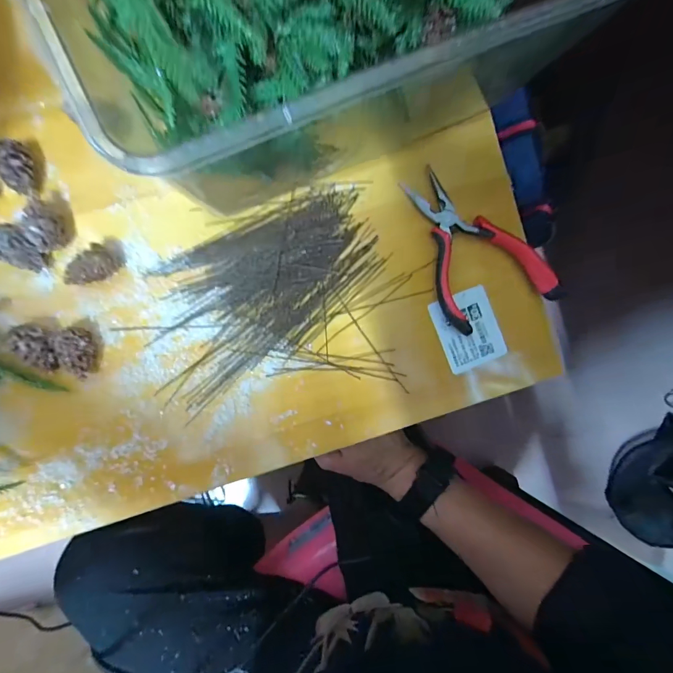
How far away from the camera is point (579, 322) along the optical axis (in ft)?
3.00

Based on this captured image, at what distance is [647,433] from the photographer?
889 mm

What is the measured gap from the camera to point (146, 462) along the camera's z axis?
0.927 feet

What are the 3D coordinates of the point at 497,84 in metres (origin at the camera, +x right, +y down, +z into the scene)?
(0.257, -0.403, 0.632)

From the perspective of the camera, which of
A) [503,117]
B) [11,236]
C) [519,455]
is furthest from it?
[519,455]

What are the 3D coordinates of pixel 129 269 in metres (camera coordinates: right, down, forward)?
(-0.150, -0.048, 0.286)

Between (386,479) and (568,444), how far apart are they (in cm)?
72.5

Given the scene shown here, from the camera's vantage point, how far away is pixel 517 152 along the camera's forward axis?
2.100ft

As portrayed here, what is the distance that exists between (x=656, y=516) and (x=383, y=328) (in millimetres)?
962

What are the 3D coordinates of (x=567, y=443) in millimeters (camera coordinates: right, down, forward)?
(517, 239, 883)

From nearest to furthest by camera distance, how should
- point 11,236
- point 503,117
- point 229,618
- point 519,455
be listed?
point 11,236
point 229,618
point 503,117
point 519,455

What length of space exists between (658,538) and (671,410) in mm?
284

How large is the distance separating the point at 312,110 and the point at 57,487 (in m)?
0.29

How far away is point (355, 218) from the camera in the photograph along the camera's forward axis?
0.31m

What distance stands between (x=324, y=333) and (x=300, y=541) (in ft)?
1.16

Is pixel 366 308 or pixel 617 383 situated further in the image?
pixel 617 383

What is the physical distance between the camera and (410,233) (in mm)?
312

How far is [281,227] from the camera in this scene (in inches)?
11.60

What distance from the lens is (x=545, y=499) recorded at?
889 millimetres

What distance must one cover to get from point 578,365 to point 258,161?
0.91m

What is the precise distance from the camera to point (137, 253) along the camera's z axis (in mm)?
287

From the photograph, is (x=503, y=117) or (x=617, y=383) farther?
(x=617, y=383)

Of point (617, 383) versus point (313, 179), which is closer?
point (313, 179)
